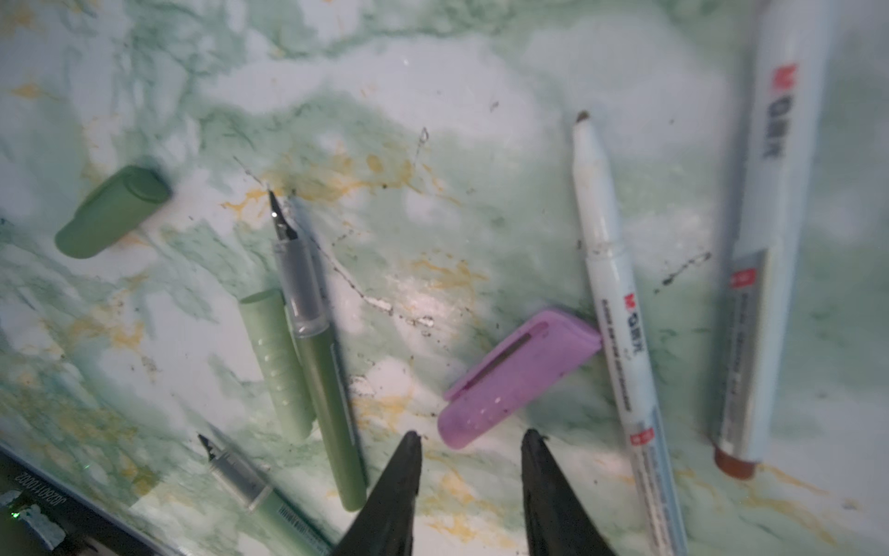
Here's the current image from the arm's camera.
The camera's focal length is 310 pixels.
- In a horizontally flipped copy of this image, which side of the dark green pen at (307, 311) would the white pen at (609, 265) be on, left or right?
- Left.
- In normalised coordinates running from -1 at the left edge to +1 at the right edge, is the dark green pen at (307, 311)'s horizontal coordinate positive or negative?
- Negative.
